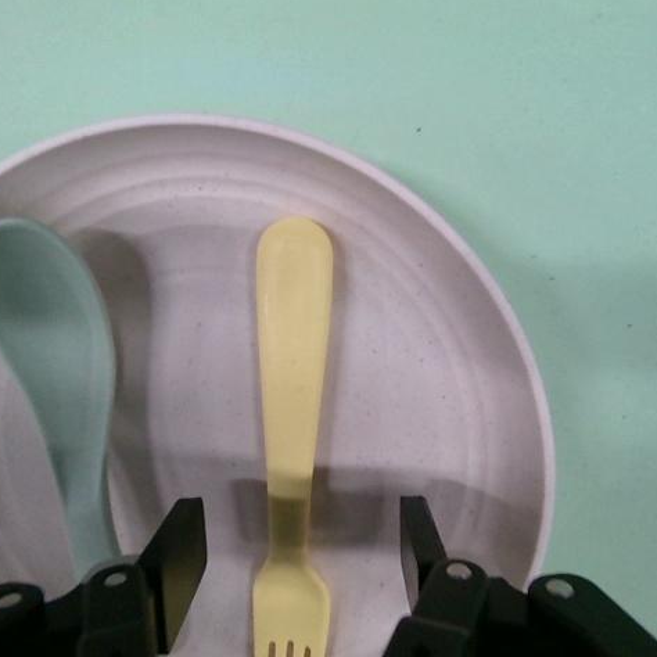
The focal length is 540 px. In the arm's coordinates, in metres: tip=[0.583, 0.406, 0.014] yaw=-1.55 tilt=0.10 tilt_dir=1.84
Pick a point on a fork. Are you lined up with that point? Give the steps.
Fork: pixel (294, 352)
Where the gripper would land: (302, 521)
Gap right in the image ≈ 0.000 m
Gap up in the image ≈ 0.054 m
Image right, in the arm's axes = (cos(yaw), sin(yaw)) = (cos(-1.55), sin(-1.55)) = (0.021, -1.000)
Image up, in the arm's axes = (-sin(yaw), cos(yaw)) = (1.000, 0.021)
Move = gap right · image right + gap up · image up = 0.000 · (0.021, -1.000) + 0.054 · (1.000, 0.021) = (0.054, 0.001) m
Target = tip + move = (0.583, 0.406) + (0.054, 0.001) = (0.637, 0.407) m
Length of the move = √(0.054² + 0.001²) = 0.054 m
Lined up (within 0.02 m)? 0.054 ≥ 0.02, so no
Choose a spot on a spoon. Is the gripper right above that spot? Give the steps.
Spoon: pixel (50, 368)
Where the gripper would land: (302, 521)
Gap right in the image ≈ -0.070 m
Gap up in the image ≈ 0.049 m
Image right, in the arm's axes = (cos(yaw), sin(yaw)) = (cos(-1.55), sin(-1.55)) = (0.021, -1.000)
Image up, in the arm's axes = (-sin(yaw), cos(yaw)) = (1.000, 0.021)
Move = gap right · image right + gap up · image up = -0.070 · (0.021, -1.000) + 0.049 · (1.000, 0.021) = (0.048, 0.071) m
Target = tip + move = (0.583, 0.406) + (0.048, 0.071) = (0.631, 0.477) m
Length of the move = √(0.048² + 0.071²) = 0.086 m
Lined up (within 0.02 m)? 0.086 ≥ 0.02, so no
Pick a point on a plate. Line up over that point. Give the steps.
Plate: pixel (445, 379)
Where the gripper would land: (302, 521)
Gap right in the image ≈ 0.044 m
Gap up in the image ≈ 0.043 m
Image right, in the arm's axes = (cos(yaw), sin(yaw)) = (cos(-1.55), sin(-1.55)) = (0.021, -1.000)
Image up, in the arm's axes = (-sin(yaw), cos(yaw)) = (1.000, 0.021)
Move = gap right · image right + gap up · image up = 0.044 · (0.021, -1.000) + 0.043 · (1.000, 0.021) = (0.044, -0.043) m
Target = tip + move = (0.583, 0.406) + (0.044, -0.043) = (0.627, 0.363) m
Length of the move = √(0.044² + (-0.043)²) = 0.062 m
Lined up already (within 0.02 m)? 0.062 ≥ 0.02, so no
